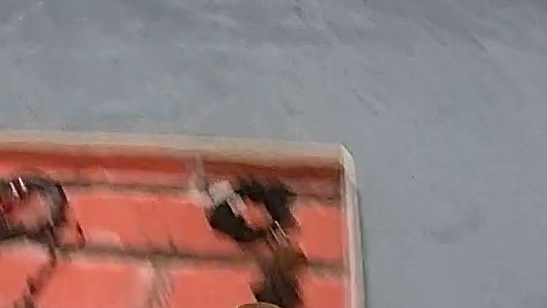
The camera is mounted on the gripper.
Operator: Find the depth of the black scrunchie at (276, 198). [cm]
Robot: around 45.8 centimeters
